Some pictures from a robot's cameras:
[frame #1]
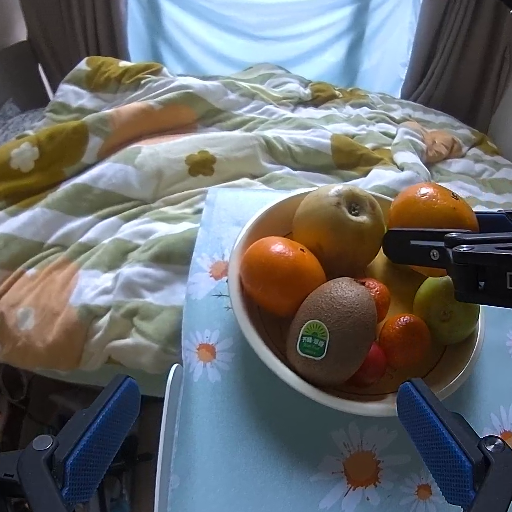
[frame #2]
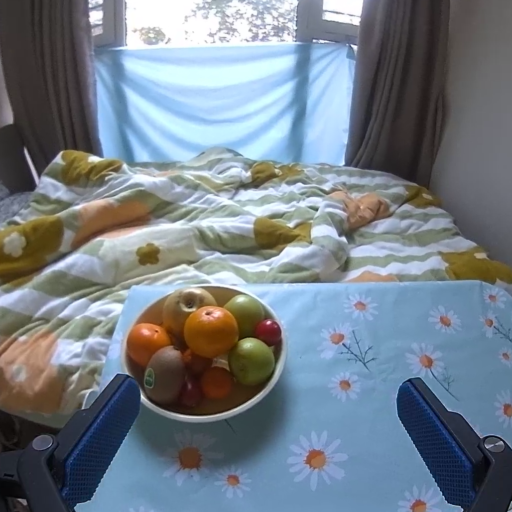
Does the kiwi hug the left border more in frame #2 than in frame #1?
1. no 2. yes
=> 2
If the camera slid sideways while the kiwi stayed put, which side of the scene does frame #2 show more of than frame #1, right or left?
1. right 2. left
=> 1
